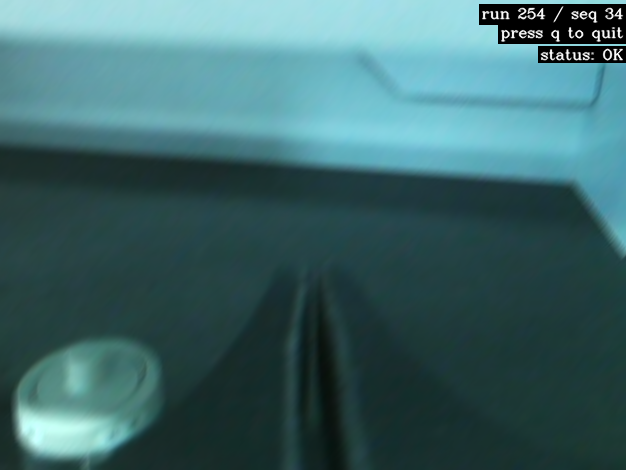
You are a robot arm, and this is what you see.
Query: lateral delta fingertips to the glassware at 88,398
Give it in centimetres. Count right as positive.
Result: -12
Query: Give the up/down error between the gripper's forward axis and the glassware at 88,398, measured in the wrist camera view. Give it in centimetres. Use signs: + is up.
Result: -18
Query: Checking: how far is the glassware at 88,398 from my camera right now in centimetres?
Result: 35
